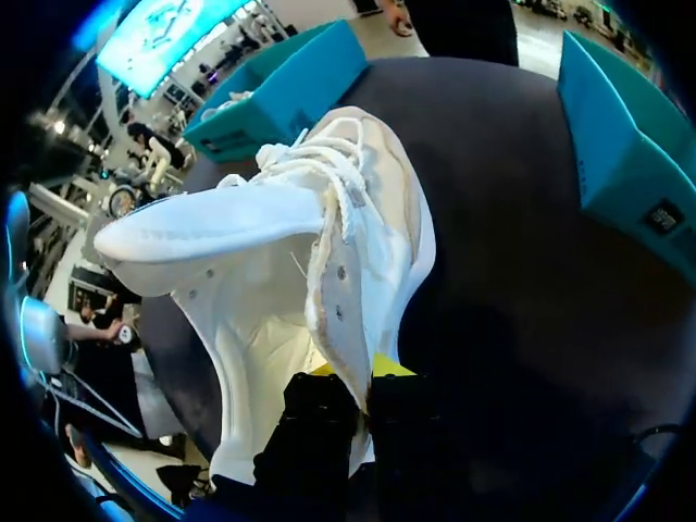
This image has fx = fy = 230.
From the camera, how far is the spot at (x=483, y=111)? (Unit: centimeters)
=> roughly 24.2 cm
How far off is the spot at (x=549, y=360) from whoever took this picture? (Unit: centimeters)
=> roughly 15.3 cm
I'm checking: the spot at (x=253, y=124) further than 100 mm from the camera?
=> yes
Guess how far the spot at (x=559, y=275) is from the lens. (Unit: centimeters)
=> roughly 16.8 cm
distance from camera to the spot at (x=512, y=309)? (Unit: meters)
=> roughly 0.182 m
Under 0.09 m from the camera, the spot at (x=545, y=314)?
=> no
